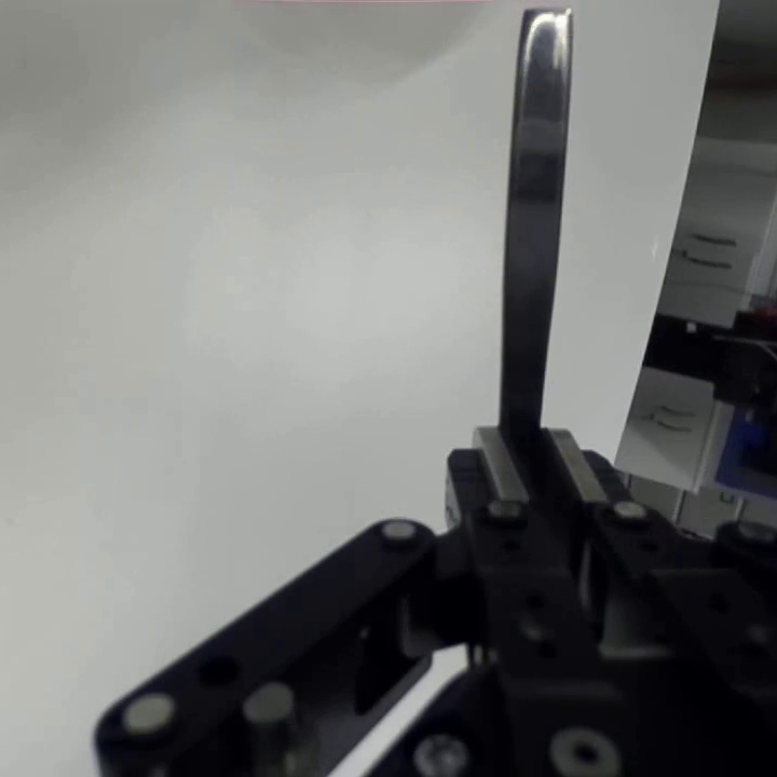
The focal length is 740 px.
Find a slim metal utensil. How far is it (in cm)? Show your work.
Position in the image: (537, 205)
Opposite edges: (505, 234), (559, 237)
Size in the image = sqrt((559 - 505)^2 + (237 - 234)^2) = 54 px
True size: about 1.1 cm
Distance = focal length * true size / size in the image = 740 * 1.1 / 54 = 15.1 cm
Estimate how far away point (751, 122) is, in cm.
288.0
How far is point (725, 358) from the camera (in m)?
2.259
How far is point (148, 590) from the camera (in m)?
0.195
